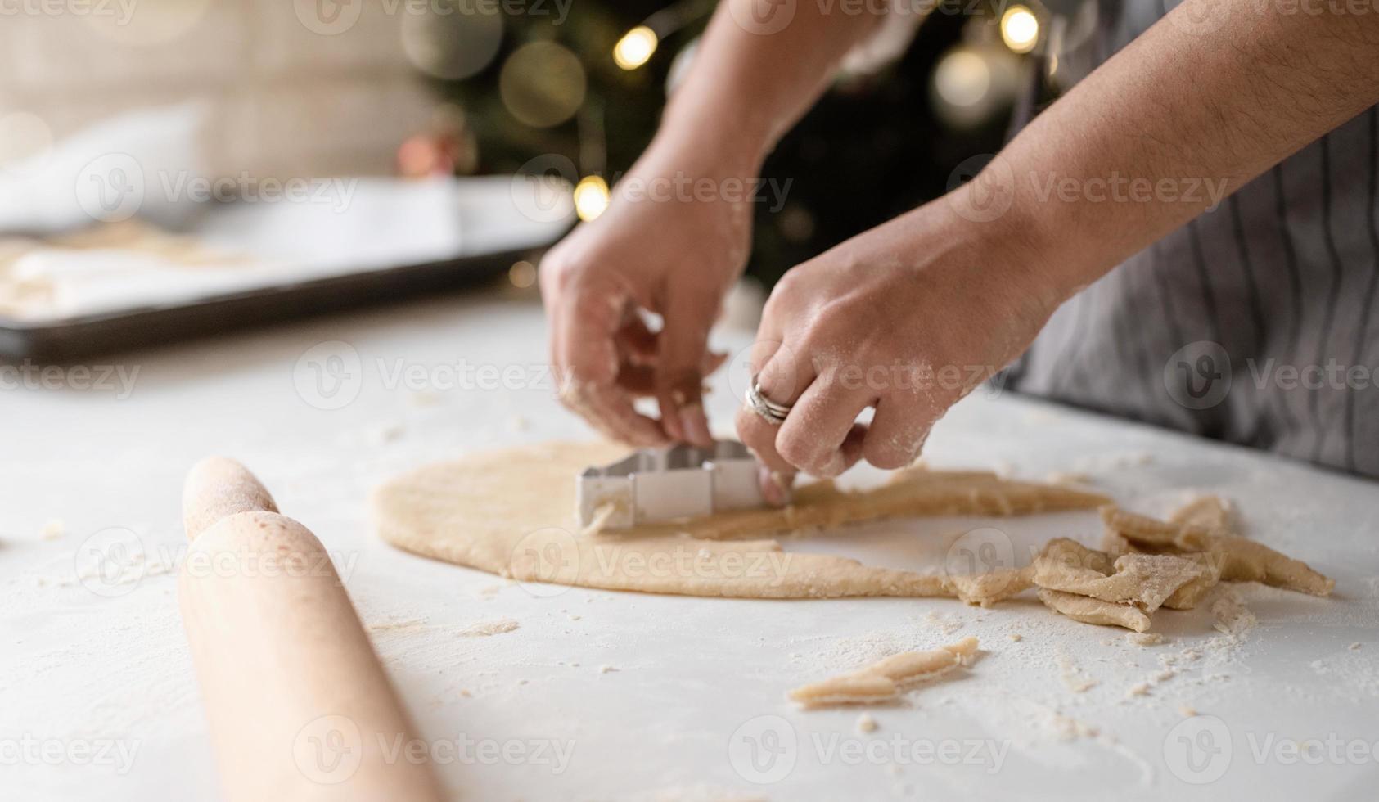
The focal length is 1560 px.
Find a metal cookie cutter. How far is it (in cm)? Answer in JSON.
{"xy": [669, 485], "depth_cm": 63.1}
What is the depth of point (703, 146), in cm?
71.6
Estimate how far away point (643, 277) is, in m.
0.690
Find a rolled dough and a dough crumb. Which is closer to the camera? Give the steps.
Rolled dough: at (678, 553), depth ≈ 59.8 cm
Dough crumb: at (885, 677), depth ≈ 50.4 cm
Compare the depths: 50.4 < 59.8
Closer: dough crumb
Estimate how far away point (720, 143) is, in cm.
71.6
